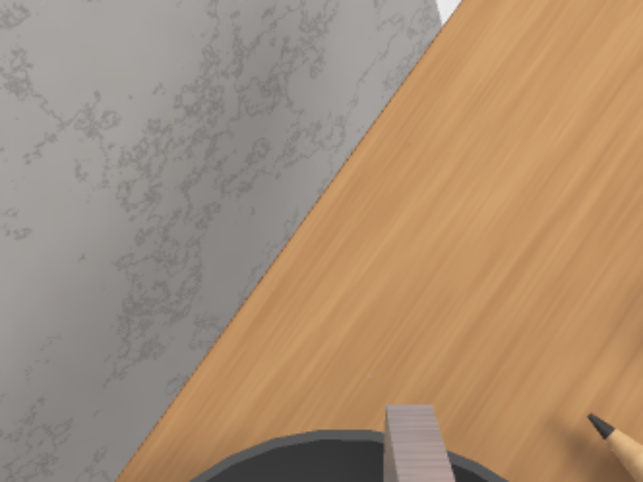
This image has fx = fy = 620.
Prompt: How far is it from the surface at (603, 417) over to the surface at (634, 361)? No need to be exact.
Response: Approximately 1 in

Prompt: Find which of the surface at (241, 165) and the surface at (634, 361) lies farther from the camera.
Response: The surface at (241, 165)

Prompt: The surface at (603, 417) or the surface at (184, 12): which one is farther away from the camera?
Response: The surface at (184, 12)

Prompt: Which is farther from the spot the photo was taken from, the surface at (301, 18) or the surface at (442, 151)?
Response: The surface at (301, 18)

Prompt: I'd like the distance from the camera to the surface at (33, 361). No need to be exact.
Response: Approximately 27 in

